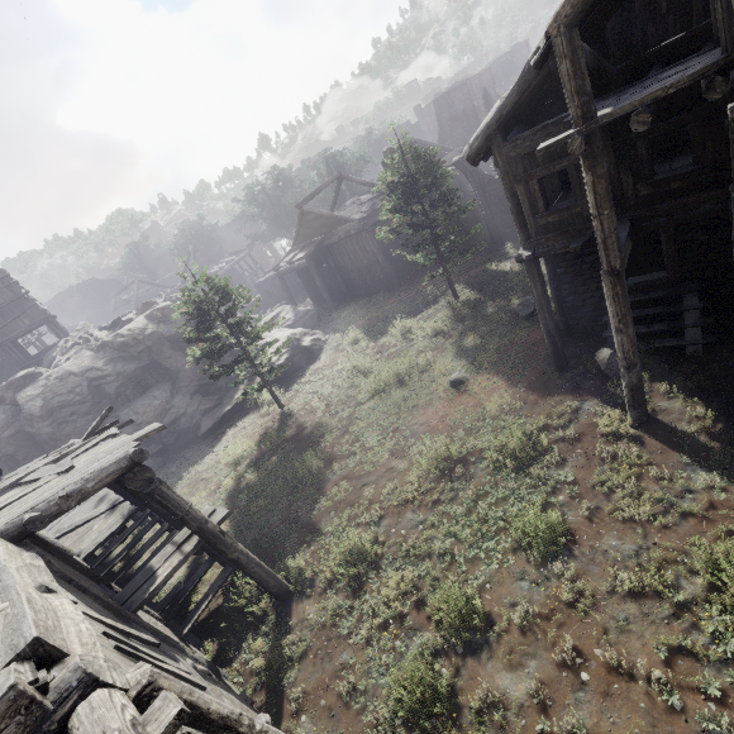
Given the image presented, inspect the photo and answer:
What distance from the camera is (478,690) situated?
689 centimetres

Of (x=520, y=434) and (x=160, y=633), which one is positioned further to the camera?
(x=520, y=434)

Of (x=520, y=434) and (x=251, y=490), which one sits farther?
(x=251, y=490)

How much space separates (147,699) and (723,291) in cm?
1558

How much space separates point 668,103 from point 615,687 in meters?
10.9

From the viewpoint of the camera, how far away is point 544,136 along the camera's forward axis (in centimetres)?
958

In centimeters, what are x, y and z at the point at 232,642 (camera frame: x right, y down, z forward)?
(-334, 686, 1021)

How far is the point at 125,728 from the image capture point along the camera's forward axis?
10.0ft

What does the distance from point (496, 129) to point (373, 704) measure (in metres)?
12.9

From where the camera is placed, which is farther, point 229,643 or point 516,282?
point 516,282

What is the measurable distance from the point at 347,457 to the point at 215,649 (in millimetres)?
6690

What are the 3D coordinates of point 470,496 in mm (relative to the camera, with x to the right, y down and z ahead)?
(2741, 3427, 10576)

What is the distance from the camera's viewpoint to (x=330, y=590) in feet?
33.7

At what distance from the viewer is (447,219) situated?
781 inches

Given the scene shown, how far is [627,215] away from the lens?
9706 mm

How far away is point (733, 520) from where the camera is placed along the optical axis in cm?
730

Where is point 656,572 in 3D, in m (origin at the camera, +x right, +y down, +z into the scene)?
(5.31, 3.77, 7.20)

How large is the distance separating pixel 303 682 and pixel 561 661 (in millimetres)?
5275

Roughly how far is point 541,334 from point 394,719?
1321 centimetres

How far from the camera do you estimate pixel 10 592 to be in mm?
5046

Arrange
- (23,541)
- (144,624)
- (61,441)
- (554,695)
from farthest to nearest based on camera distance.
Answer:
(61,441) > (144,624) > (23,541) > (554,695)

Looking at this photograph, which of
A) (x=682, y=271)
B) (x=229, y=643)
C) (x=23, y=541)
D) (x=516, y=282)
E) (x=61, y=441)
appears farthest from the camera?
(x=61, y=441)

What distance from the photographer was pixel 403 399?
54.1ft
